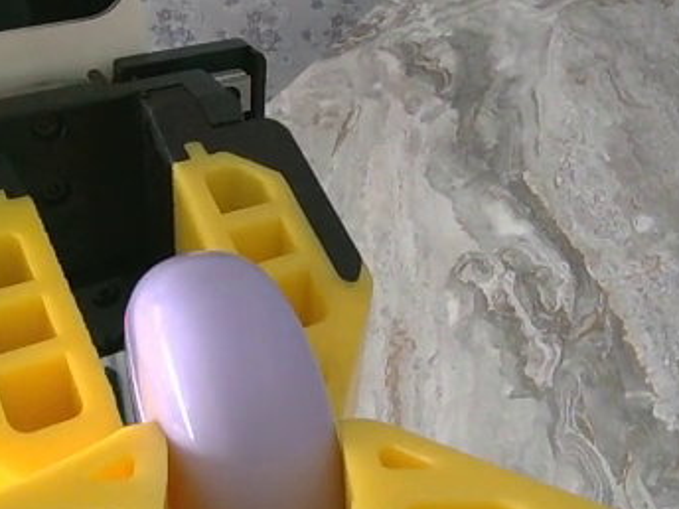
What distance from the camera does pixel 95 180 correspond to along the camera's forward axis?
153 mm

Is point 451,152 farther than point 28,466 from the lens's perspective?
Yes

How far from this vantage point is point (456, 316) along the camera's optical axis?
1.550ft

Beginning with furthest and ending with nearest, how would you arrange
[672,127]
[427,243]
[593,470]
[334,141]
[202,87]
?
[334,141] → [427,243] → [672,127] → [593,470] → [202,87]

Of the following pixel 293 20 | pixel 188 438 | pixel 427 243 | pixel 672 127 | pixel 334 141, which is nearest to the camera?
pixel 188 438

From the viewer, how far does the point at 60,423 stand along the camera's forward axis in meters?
0.113

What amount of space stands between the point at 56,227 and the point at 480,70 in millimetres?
463

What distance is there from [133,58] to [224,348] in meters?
0.094

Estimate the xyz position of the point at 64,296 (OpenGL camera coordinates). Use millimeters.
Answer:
(-43, -7, -117)

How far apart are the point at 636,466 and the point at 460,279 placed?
14.8 cm

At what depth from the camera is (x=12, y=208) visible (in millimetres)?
123

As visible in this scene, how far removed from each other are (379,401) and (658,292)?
0.540ft

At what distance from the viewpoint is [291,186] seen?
0.465 feet

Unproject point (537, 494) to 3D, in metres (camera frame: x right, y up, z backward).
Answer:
(0.018, -0.022, -0.076)

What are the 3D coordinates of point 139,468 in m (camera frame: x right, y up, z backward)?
(-0.021, -0.022, -0.080)

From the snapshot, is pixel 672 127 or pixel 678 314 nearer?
pixel 678 314

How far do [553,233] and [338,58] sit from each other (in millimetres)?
306

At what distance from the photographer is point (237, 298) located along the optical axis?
9.2 centimetres

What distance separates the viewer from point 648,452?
1.233ft

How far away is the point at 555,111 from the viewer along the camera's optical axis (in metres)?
0.506

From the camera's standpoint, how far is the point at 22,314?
11.5cm

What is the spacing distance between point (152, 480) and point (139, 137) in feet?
0.297
